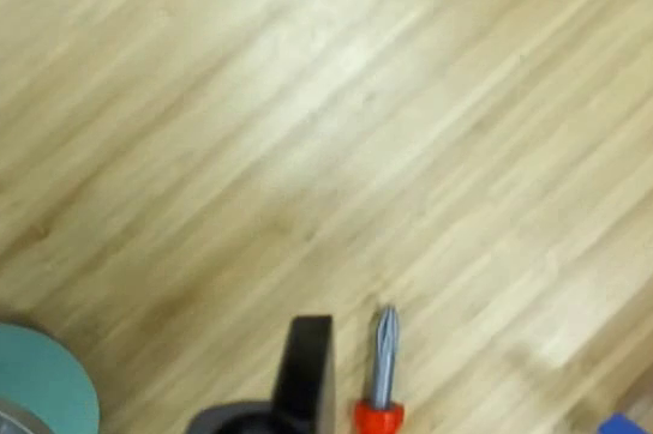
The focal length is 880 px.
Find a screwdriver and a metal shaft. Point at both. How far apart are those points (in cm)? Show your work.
Screwdriver: at (379, 413), depth ~ 43.2 cm
Metal shaft: at (384, 347), depth ~ 43.6 cm
Difference in the image plane ~ 3.2 cm
Depth difference = 43.6 - 43.2 = 0.4 cm
Total distance = sqrt(difference in the image plane**2 + depth difference**2) = sqrt(3.2**2 + 0.4**2) = 3.2 cm
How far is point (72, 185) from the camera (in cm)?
39.7
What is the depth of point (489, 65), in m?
0.438
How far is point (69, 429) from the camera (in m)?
0.338
